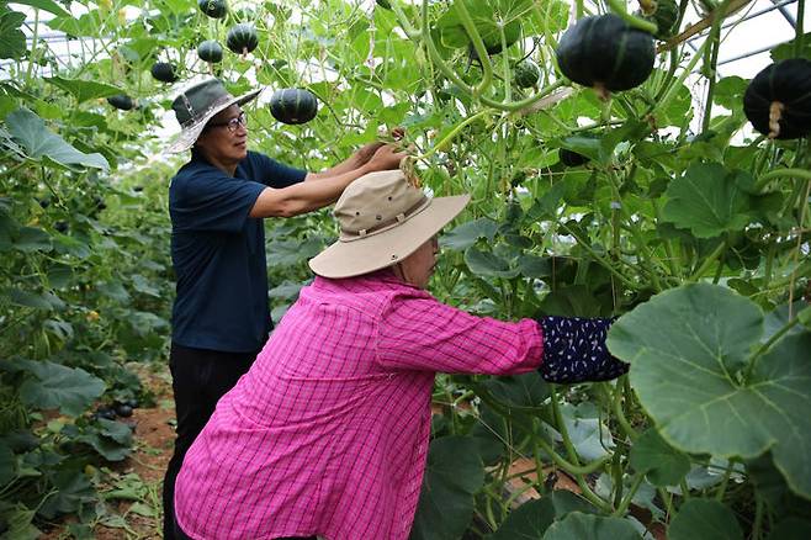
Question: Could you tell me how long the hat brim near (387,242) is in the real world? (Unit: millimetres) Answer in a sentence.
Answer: Tip to tip, the hat brim near (387,242) measures about 341 mm.

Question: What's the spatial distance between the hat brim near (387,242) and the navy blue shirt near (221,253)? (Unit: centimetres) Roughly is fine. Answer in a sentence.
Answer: The 3D distance between the hat brim near (387,242) and the navy blue shirt near (221,253) comes to 99 cm.

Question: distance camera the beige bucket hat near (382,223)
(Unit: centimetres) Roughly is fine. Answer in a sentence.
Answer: Along the camera's viewing axis, the beige bucket hat near (382,223) is 241 cm out.

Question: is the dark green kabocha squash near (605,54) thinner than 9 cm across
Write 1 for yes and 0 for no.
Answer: 0

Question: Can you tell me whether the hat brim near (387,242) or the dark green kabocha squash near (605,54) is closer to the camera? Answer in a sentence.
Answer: Comparing how far the hat brim near (387,242) and the dark green kabocha squash near (605,54) are from the camera, the nearer is the dark green kabocha squash.

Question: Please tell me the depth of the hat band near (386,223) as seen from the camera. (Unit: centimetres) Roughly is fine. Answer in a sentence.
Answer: Looking through the camera, the hat band near (386,223) is about 241 cm away.

